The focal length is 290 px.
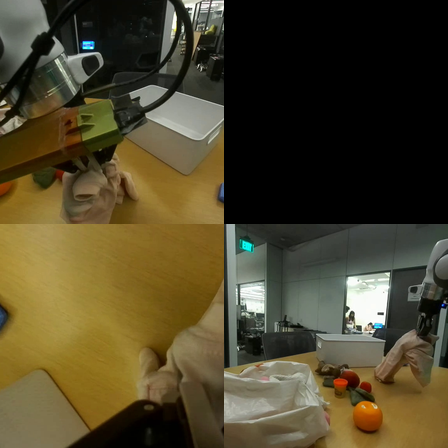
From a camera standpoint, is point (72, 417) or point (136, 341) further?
point (72, 417)

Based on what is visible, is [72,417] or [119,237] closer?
[119,237]

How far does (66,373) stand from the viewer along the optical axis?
1.587 feet

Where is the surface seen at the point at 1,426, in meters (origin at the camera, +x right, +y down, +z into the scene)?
(-0.148, 0.123, 0.405)

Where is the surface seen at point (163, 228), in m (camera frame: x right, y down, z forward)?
(0.062, -0.128, 0.340)

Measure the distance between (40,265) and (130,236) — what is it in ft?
0.482

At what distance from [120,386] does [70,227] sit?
23.6 centimetres

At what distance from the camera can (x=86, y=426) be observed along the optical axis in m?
0.502

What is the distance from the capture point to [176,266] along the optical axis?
347 millimetres

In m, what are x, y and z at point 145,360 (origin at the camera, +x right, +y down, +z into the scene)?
(0.045, 0.034, 0.389)

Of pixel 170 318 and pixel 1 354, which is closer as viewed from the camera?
pixel 170 318

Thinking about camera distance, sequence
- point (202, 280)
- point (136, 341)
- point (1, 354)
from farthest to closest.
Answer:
1. point (1, 354)
2. point (136, 341)
3. point (202, 280)

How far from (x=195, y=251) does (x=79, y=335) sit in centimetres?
21.0

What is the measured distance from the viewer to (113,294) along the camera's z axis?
1.305 feet

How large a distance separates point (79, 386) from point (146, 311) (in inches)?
7.20

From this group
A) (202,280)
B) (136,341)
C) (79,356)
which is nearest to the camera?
(202,280)

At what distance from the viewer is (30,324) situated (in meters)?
0.481

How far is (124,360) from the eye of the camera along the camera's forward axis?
425 millimetres

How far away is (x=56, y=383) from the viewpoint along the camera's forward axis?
50.3cm

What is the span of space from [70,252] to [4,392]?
0.730 feet

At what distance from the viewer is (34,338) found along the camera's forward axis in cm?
48.9

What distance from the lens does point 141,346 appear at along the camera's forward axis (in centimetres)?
40.5

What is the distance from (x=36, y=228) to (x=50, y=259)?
4.5cm
